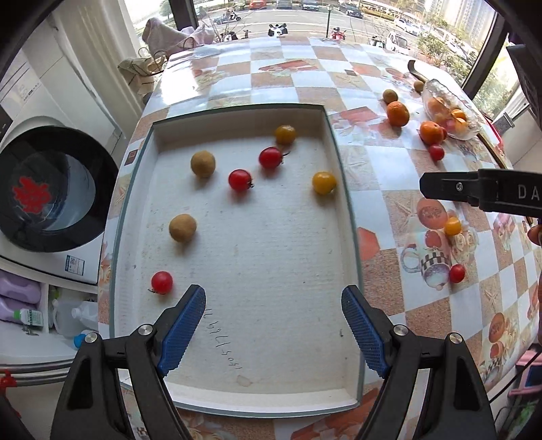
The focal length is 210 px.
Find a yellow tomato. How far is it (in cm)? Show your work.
Pixel: (324, 182)
Opposite edges: (324, 171), (324, 194)
Span in pixels = 194 - 171 = 23 px
True span ≈ 2.2 cm
Depth = focal length * true span / span in pixels = 210 * 2.2 / 23 = 20.1 cm
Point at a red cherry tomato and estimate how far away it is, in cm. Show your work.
Pixel: (240, 179)
Opposite edges: (228, 182), (251, 177)
Span in pixels = sqrt((251 - 228)^2 + (182 - 177)^2) = 24 px
True span ≈ 2.1 cm
Depth = focal length * true span / span in pixels = 210 * 2.1 / 24 = 18.4 cm
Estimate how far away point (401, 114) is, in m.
0.210
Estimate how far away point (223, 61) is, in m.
0.307
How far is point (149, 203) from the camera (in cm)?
20.2
